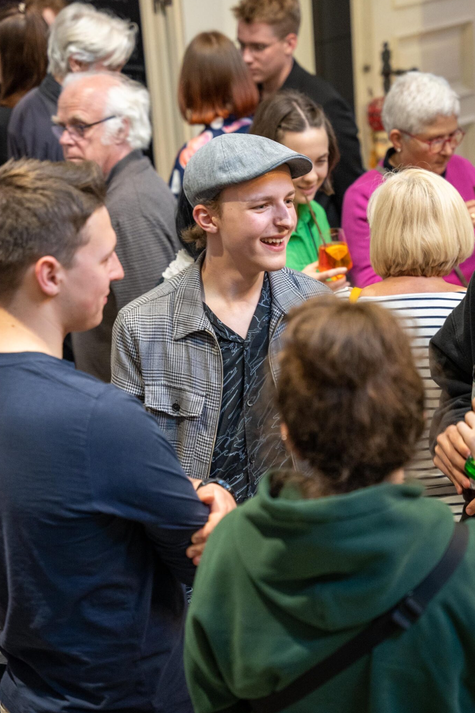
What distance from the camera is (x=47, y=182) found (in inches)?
54.5

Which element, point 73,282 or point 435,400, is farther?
point 435,400

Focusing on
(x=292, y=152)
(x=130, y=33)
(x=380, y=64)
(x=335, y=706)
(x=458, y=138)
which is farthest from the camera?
(x=380, y=64)

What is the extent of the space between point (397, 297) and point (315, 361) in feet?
3.60

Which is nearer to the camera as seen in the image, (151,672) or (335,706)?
(335,706)

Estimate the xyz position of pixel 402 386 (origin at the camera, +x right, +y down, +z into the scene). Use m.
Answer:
(0.20, 0.04, 1.07)

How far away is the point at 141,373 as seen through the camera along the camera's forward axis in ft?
6.53

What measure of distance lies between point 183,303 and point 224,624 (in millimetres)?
988

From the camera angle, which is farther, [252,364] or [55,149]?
[55,149]

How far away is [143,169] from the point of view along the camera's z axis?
3.34 meters

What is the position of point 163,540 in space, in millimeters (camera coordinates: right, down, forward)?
(-119, 293, 1415)

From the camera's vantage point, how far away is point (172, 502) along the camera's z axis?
4.53ft

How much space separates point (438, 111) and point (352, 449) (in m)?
2.39

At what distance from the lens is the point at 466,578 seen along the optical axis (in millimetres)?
1019

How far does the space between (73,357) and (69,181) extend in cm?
240

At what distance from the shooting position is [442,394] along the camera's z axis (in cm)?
200

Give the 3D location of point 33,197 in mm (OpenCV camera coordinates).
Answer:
(-311, -243, 1361)

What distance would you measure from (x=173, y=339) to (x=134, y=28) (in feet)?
10.7

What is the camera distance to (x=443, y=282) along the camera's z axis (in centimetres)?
216

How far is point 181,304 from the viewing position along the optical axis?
6.59 ft

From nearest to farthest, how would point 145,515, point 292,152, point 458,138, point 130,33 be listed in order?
point 145,515 < point 292,152 < point 458,138 < point 130,33

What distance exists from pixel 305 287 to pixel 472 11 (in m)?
3.93

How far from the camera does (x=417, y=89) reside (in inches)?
126
